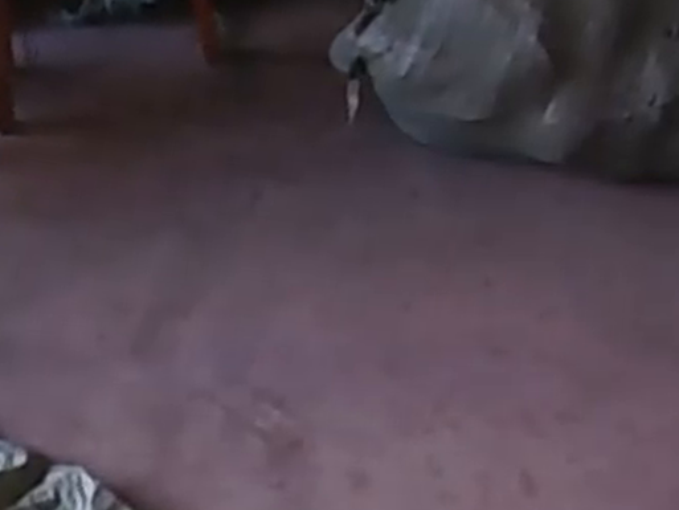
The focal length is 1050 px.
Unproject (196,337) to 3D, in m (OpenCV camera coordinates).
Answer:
(-0.198, 0.113, 1.475)

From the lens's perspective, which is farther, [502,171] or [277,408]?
[502,171]

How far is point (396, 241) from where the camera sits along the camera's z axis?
1657 mm

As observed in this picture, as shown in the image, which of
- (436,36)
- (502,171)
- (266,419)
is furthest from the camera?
(502,171)

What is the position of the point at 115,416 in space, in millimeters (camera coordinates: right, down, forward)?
(-281, 203, 1347)

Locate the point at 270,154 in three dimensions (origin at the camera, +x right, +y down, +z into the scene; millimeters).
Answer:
(-118, -175, 1811)

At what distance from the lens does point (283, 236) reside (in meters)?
1.671

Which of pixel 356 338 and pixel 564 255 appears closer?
pixel 356 338

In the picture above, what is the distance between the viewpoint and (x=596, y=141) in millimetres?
1708

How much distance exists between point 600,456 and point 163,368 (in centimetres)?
58.0

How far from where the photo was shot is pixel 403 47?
64.12 inches

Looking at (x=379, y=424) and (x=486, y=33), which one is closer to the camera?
(x=379, y=424)

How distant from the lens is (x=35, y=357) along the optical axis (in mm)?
1417

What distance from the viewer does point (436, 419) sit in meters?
1.377

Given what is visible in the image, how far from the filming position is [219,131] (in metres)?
1.854

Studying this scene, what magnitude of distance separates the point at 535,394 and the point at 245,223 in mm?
561

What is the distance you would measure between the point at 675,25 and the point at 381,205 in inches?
21.58

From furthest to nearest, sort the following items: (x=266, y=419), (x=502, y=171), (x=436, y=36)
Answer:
(x=502, y=171) > (x=436, y=36) > (x=266, y=419)

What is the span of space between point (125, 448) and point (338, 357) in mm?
312

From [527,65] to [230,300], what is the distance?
0.583 meters

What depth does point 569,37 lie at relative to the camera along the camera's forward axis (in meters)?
1.589

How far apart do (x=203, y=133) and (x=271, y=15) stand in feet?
1.448

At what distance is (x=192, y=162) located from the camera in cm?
180.2
